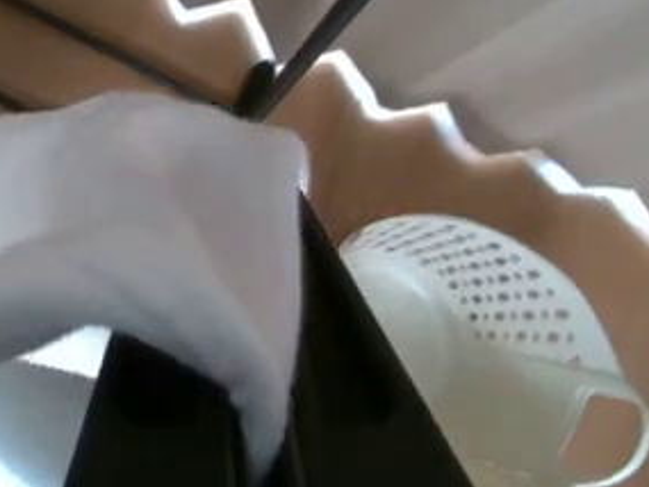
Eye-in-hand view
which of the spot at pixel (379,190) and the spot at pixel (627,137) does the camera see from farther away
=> The spot at pixel (379,190).
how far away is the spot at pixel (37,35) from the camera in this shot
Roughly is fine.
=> 4 feet.
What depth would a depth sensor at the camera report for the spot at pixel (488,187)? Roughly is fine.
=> 5 feet.
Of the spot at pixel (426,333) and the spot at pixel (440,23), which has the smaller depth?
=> The spot at pixel (440,23).
